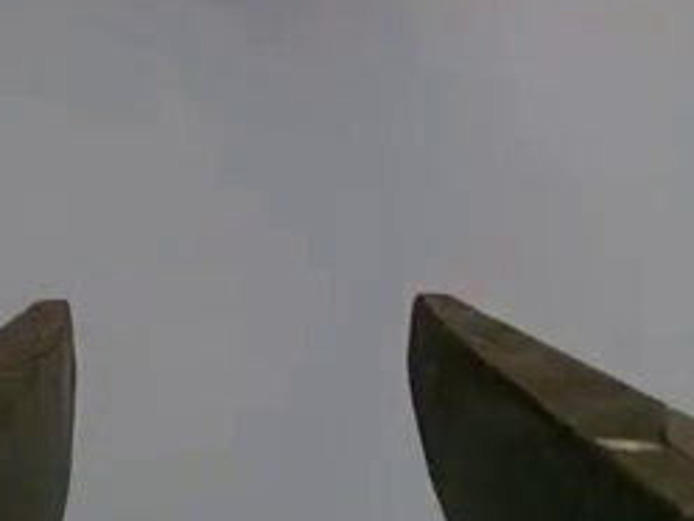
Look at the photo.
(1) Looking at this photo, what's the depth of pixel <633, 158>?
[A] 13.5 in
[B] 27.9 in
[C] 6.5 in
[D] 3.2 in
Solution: A
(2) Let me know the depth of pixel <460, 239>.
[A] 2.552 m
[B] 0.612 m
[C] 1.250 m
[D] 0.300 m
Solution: D
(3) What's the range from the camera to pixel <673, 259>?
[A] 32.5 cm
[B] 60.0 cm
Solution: A
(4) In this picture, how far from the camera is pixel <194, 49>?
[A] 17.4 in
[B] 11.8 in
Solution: B
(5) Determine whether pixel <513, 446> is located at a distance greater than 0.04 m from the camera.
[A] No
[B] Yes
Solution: B
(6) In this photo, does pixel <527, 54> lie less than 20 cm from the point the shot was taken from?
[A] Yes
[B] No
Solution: B
